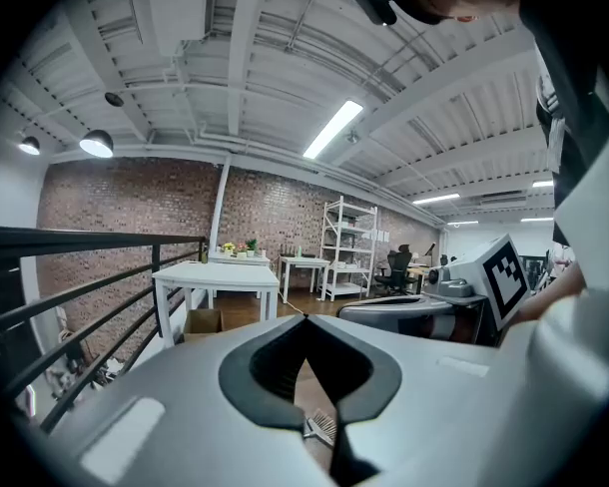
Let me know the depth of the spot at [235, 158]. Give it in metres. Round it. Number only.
2.4
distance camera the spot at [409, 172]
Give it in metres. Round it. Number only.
2.4
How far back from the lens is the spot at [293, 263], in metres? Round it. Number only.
2.4
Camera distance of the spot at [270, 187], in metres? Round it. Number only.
2.7
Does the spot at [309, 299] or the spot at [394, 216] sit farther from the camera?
spot at [394, 216]
